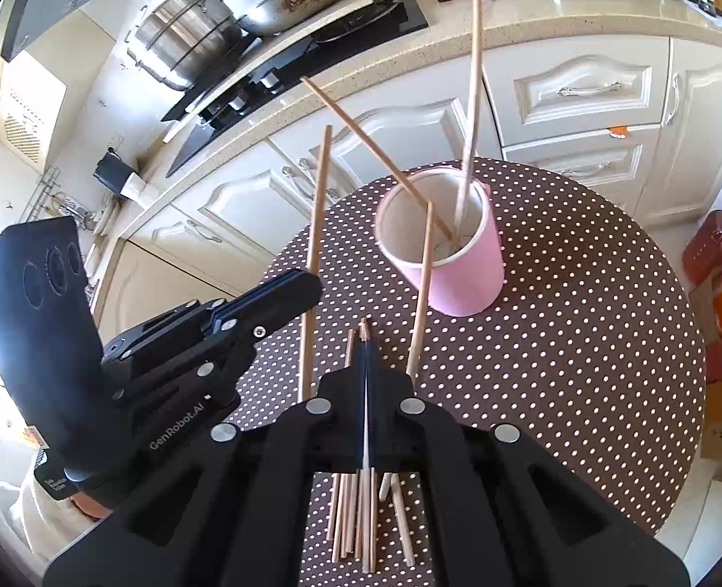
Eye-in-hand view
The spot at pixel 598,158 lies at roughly 0.45 m from the camera.
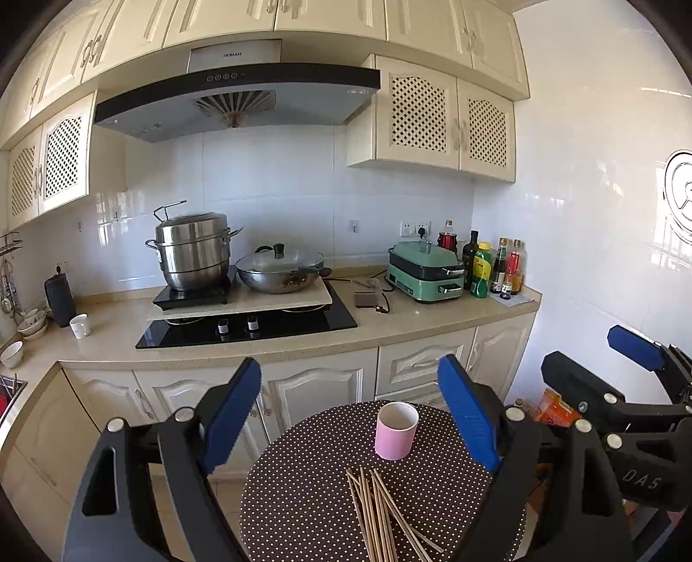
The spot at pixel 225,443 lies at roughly 0.08 m from the camera.
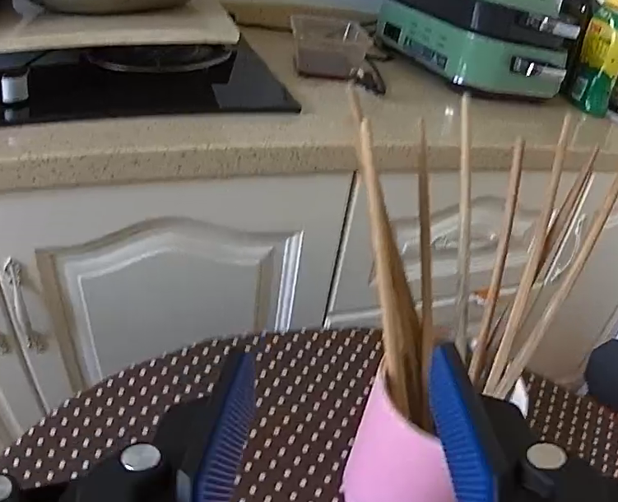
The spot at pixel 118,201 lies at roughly 0.48 m from the camera.
